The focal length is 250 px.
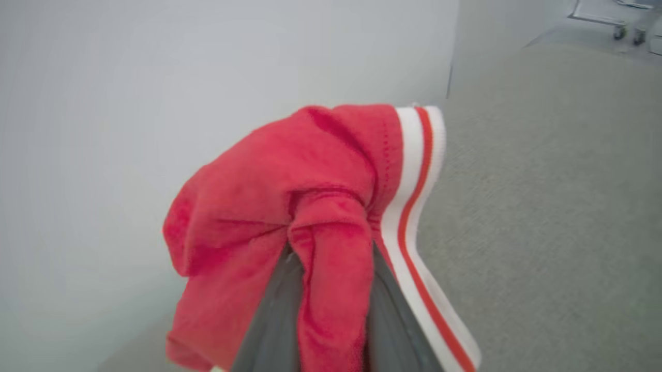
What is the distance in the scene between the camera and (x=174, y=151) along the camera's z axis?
0.32 m

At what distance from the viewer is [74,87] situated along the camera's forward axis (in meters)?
0.23

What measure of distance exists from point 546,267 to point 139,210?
475mm

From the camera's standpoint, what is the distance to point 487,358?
20.5 centimetres

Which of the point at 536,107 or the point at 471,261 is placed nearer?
the point at 471,261

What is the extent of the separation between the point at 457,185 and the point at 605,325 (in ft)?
0.61

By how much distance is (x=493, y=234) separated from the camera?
271 mm

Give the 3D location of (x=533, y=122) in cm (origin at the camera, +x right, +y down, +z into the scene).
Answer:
(30.3, -8.4, 36.7)

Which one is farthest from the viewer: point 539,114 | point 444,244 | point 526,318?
point 539,114

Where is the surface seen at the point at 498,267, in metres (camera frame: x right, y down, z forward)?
(0.168, 0.088, 0.248)

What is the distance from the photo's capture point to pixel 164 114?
29.1 cm

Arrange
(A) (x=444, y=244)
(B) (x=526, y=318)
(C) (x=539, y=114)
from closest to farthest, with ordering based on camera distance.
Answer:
(B) (x=526, y=318) < (A) (x=444, y=244) < (C) (x=539, y=114)

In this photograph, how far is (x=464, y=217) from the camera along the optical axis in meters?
0.29

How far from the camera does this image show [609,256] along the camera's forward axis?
229mm

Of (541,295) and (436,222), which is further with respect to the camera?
(436,222)

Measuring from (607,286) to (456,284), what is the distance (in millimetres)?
130

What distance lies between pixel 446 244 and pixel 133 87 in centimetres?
37.1

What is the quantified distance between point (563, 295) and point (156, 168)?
458 mm

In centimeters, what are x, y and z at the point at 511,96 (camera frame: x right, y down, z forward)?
(30.8, -13.9, 42.0)

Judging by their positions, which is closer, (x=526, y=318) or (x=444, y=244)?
(x=526, y=318)

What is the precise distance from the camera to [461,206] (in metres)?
0.30

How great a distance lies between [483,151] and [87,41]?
1.520 ft

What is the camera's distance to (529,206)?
28.1cm
